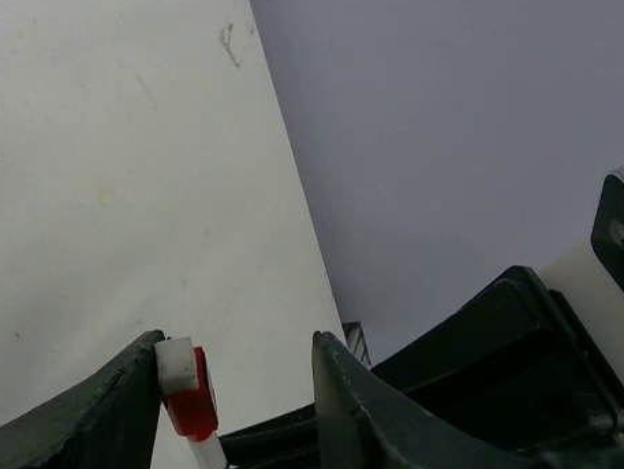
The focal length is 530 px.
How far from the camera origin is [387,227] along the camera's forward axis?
0.740 meters

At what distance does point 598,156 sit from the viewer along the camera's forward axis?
2.091 feet

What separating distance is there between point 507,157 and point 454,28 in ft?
0.546

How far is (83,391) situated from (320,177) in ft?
2.112

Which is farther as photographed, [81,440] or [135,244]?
[135,244]

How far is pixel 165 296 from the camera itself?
0.389m

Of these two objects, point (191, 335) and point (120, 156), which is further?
point (191, 335)

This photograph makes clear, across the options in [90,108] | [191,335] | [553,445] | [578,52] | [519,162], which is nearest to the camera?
[553,445]

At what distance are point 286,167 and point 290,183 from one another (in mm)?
21

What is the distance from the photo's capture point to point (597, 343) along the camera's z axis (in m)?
0.178

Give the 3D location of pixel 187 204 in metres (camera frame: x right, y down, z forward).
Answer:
(-0.103, -0.025, 0.434)

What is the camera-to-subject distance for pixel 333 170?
72.2 centimetres

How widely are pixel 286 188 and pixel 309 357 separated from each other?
0.671 ft

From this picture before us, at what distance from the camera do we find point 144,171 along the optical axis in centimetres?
38.4

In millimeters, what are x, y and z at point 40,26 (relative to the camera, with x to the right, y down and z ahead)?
(-162, -124, 308)

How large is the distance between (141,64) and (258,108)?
0.211 metres

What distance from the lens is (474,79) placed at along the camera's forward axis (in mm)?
634

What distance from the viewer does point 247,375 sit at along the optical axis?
0.490 meters

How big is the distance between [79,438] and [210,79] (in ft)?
1.515

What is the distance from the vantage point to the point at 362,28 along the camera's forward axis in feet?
2.091

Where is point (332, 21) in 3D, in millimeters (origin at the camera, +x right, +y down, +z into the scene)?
(24, -254, 642)

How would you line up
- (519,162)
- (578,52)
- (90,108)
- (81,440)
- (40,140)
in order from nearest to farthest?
1. (81,440)
2. (40,140)
3. (90,108)
4. (578,52)
5. (519,162)

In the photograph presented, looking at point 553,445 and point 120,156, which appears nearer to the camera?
point 553,445
